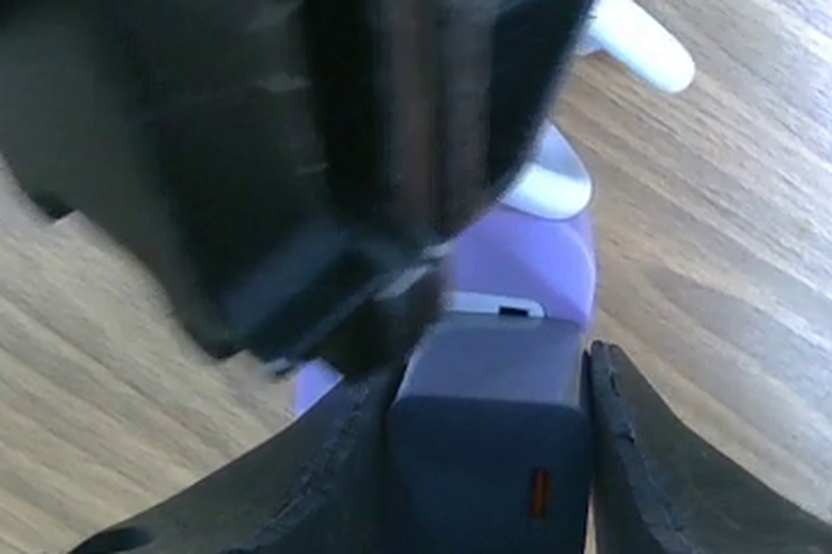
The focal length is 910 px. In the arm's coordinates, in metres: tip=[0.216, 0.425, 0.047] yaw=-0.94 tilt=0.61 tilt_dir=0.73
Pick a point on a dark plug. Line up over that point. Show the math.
Dark plug: pixel (490, 488)
Where the gripper would land: (496, 369)
Error right in the picture ≈ 0.002 m
Error up in the picture ≈ -0.005 m
Picture right, in the arm's axes = (cos(yaw), sin(yaw)) = (cos(-0.94), sin(-0.94)) = (0.590, -0.808)
Picture up, in the arm's axes = (-sin(yaw), cos(yaw)) = (0.808, 0.590)
Move = error right × picture right + error up × picture up = 0.002 × (0.590, -0.808) + (-0.005) × (0.808, 0.590) = (-0.003, -0.005) m
Goal = tip + move = (0.216, 0.425) + (-0.003, -0.005) = (0.213, 0.420) m
Distance to move = √((-0.003)² + (-0.005)²) = 0.006 m
Lined up already (within 0.02 m)? 0.006 < 0.02, so yes
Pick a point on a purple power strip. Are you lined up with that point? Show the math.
Purple power strip: pixel (559, 249)
Where the gripper would land: (496, 369)
Error right in the picture ≈ 0.010 m
Error up in the picture ≈ 0.019 m
Picture right, in the arm's axes = (cos(yaw), sin(yaw)) = (cos(-0.94), sin(-0.94)) = (0.590, -0.808)
Picture up, in the arm's axes = (-sin(yaw), cos(yaw)) = (0.808, 0.590)
Move = error right × picture right + error up × picture up = 0.010 × (0.590, -0.808) + 0.019 × (0.808, 0.590) = (0.021, 0.003) m
Goal = tip + move = (0.216, 0.425) + (0.021, 0.003) = (0.237, 0.428) m
Distance to move = √(0.021² + 0.003²) = 0.021 m
Lined up (within 0.02 m)? 0.021 ≥ 0.02, so no
